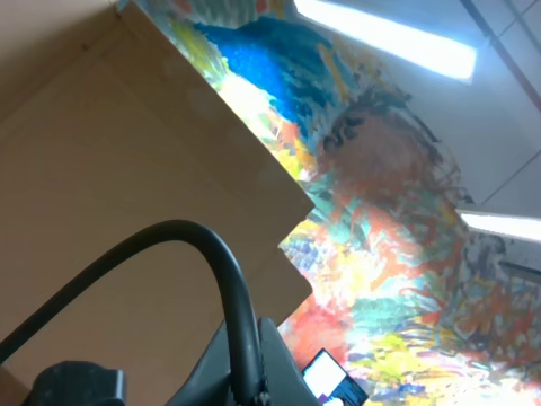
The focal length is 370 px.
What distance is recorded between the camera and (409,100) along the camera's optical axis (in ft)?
8.169

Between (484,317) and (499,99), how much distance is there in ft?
4.764

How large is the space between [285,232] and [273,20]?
1.773 metres

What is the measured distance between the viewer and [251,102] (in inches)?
88.61

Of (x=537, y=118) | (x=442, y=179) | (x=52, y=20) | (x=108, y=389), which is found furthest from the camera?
(x=442, y=179)

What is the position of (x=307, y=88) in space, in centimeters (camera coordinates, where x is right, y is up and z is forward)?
(22.8, 72.3, 232.4)

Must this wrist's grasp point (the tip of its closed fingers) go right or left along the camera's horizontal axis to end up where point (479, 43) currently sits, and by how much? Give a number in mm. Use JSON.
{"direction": "right", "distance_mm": 830}

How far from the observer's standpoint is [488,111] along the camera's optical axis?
7.465ft

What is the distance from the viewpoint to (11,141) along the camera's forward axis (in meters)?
0.747

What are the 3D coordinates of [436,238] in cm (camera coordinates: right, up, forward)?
(112.5, -24.1, 253.3)

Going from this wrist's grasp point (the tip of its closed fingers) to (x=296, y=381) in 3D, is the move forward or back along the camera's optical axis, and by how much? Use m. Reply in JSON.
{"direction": "back", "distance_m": 0.034}

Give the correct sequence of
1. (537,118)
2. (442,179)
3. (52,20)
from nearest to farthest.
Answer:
(52,20) < (537,118) < (442,179)

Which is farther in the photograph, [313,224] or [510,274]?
[510,274]

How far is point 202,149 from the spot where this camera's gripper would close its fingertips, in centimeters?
78.4

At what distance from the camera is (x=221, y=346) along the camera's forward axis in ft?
0.240

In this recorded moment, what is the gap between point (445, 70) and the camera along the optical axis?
1.649m

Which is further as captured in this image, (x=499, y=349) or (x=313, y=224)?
(x=499, y=349)

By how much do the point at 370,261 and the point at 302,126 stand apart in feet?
3.263

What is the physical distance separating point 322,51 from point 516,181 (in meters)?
1.481

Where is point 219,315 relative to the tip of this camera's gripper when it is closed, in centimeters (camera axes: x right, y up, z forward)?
(-12.2, -24.4, 80.5)

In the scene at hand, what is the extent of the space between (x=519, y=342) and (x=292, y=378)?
3.232 m

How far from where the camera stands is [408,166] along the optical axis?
97.70 inches

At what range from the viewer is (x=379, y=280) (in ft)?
8.153

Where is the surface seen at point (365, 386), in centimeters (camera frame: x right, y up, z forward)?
(63.7, -123.0, 247.2)

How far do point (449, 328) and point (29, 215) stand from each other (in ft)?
8.643

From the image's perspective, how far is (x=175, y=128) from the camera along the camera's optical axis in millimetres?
828

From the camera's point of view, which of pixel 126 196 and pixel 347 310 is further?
pixel 347 310
